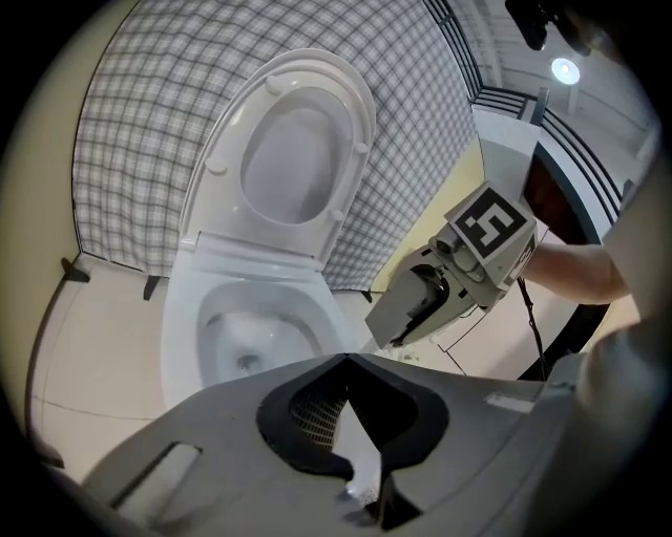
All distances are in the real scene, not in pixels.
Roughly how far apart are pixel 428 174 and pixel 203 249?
3.966 feet

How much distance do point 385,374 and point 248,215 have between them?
0.357 meters

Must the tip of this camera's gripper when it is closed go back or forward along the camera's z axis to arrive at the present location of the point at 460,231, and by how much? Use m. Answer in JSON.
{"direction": "forward", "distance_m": 0.022}

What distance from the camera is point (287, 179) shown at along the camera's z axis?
0.350 metres

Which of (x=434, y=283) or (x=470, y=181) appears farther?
(x=470, y=181)

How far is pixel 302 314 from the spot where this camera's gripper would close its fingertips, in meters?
0.324

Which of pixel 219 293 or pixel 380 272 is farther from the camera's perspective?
pixel 380 272

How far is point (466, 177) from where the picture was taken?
1082 mm

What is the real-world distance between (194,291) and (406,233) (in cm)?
128.6

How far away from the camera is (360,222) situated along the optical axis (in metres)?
0.871

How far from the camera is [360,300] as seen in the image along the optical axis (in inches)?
53.72

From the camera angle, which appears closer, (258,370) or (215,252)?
(215,252)

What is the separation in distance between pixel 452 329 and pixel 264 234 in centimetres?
185.7

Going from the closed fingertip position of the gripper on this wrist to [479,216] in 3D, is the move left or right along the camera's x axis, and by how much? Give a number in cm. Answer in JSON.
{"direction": "right", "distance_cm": 12.4}

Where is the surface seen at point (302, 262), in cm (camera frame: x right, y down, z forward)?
(-9.9, -2.0, 43.5)

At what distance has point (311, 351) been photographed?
0.412m

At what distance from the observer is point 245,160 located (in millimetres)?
255

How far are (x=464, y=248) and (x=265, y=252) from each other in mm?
382

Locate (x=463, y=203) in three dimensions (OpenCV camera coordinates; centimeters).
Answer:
(12.8, -6.8, 13.0)

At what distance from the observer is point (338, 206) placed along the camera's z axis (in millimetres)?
415

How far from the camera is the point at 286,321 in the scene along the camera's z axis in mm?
438

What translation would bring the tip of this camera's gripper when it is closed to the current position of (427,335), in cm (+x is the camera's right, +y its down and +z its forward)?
(9.5, 2.2, 5.1)

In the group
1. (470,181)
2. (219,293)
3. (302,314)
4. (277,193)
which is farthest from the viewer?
(470,181)

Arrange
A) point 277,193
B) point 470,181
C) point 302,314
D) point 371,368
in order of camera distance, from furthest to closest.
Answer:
point 470,181 → point 302,314 → point 277,193 → point 371,368

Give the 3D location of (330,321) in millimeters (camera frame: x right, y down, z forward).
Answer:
(-19, 120, 355)

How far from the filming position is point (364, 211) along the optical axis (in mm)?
828

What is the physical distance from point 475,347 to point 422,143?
6.118 ft
